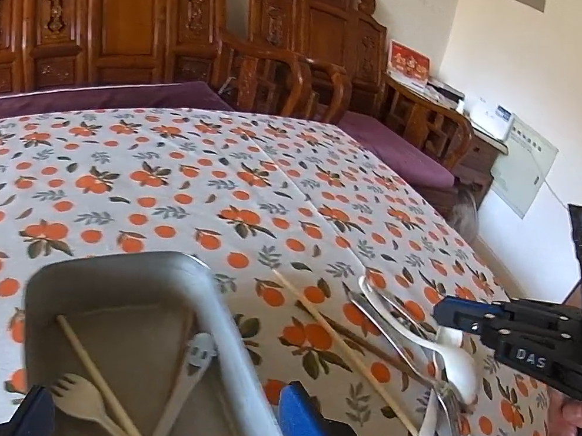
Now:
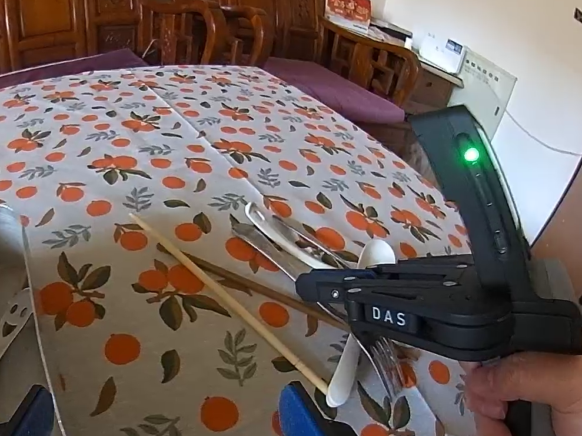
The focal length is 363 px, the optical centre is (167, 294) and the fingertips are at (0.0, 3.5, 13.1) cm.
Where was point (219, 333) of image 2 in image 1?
[345, 384]
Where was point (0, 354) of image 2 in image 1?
[187, 391]
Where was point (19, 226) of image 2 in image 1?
[204, 277]
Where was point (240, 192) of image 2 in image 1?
[347, 261]
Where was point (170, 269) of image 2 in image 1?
[305, 327]
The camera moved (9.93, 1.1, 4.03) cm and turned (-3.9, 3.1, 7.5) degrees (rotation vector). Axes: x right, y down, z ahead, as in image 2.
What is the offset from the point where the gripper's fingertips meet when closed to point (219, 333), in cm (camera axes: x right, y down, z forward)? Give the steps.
In image 1: (345, 384)
Lens distortion: too large to triangulate
Estimated depth ≈ 22.2 cm
Right of the camera = (x - centre x) * depth / focal length = (219 - 167) * 22.2 / 363 = 3.2 cm
Down from the camera = (y - centre y) * depth / focal length = (333 - 294) * 22.2 / 363 = 2.4 cm
From the fingertips = (right, down, depth) - fingertips = (3.2, 2.4, 22.2) - (0.0, 3.5, 13.1) = (3.2, -1.1, 9.1) cm
If I closed now, would that point be between the fingertips? no
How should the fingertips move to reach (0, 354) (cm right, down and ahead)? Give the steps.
In image 1: (187, 391)
Lens distortion: too large to triangulate
Estimated depth ≈ 18.7 cm
Right of the camera ≈ -9.4 cm
Down from the camera ≈ 3.4 cm
From the fingertips = (right, down, depth) - fingertips = (-9.4, 3.4, 18.7) - (0.0, 3.5, 13.1) = (-9.4, -0.1, 5.6) cm
If I closed now, would that point be between the fingertips? no
